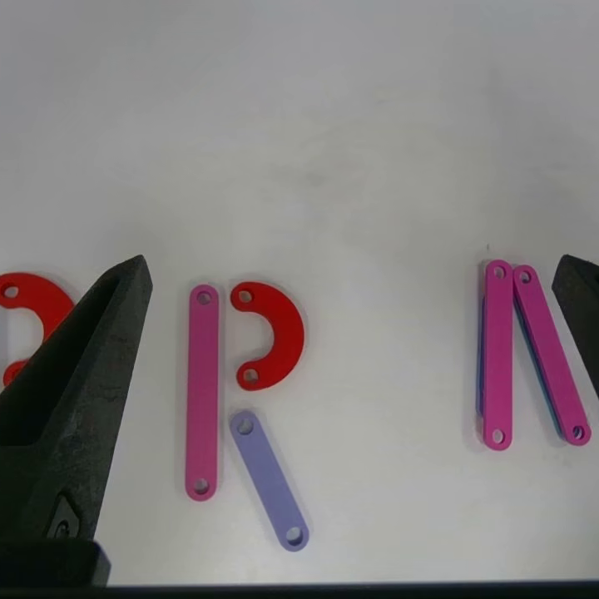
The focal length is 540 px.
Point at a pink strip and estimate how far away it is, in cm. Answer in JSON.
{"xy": [204, 313], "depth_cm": 33.3}
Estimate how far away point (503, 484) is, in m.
0.356
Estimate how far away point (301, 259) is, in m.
0.362
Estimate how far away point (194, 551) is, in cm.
30.9
